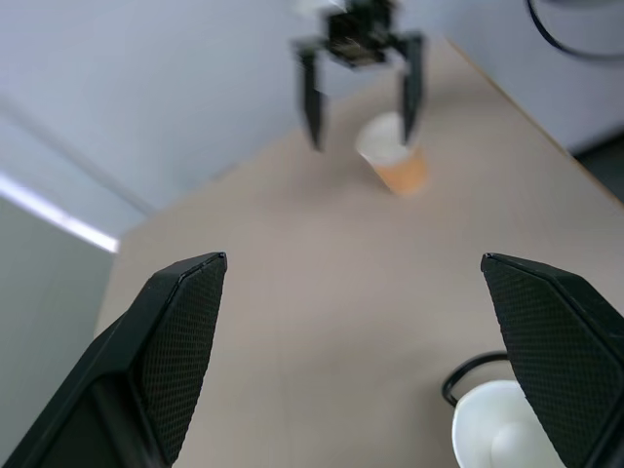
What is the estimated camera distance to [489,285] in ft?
0.337

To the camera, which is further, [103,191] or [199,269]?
[103,191]

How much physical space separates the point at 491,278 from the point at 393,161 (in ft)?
1.135

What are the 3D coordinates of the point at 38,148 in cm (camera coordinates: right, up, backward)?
(-61.6, 19.7, -85.4)

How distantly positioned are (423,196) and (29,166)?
903 millimetres

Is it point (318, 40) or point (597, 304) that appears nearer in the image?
point (597, 304)

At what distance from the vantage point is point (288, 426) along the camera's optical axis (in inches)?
15.84

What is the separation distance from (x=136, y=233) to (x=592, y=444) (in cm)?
88.2

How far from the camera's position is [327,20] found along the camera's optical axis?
28.6 centimetres

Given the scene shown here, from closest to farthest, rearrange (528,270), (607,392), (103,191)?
(607,392) < (528,270) < (103,191)

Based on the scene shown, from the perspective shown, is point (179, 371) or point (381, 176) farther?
point (381, 176)

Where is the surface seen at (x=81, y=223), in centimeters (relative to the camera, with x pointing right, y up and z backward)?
(-61.1, 3.2, -100.7)

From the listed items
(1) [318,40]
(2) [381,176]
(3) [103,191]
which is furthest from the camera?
(3) [103,191]

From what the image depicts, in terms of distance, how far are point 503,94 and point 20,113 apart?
914 mm

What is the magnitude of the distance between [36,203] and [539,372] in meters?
1.115

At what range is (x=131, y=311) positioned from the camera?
6.7 cm

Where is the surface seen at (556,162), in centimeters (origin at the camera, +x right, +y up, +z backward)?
(26.0, 7.9, -40.6)

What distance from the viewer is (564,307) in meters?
0.070

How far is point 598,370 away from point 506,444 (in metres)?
0.286

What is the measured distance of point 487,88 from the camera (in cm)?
50.2

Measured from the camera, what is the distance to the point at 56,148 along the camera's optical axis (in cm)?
85.9

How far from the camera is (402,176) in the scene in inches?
17.81

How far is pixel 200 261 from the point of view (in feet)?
0.292
